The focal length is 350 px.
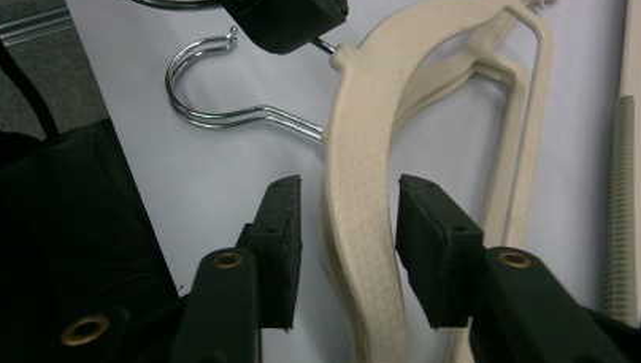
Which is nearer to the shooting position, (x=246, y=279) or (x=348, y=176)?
(x=246, y=279)

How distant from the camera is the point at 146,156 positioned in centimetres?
13.9

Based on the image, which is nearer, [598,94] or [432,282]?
[432,282]

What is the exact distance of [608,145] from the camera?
0.157 m

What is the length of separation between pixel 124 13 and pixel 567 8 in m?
0.243

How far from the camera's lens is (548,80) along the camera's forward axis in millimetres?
172

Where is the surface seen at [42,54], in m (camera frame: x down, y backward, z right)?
(-0.345, -0.933, -0.757)

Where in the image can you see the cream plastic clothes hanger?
[367, 230]

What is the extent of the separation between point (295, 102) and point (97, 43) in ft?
0.329

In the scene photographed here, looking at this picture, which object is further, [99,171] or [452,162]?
[99,171]

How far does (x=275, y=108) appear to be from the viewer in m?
0.150

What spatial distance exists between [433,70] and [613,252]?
0.105 m

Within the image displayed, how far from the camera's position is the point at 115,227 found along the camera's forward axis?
8.68 inches

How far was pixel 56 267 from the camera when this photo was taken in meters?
0.205

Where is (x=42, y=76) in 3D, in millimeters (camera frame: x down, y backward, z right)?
(-275, -900, -730)

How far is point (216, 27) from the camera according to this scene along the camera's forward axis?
173 millimetres

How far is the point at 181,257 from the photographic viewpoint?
122mm

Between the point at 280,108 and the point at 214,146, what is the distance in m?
0.033
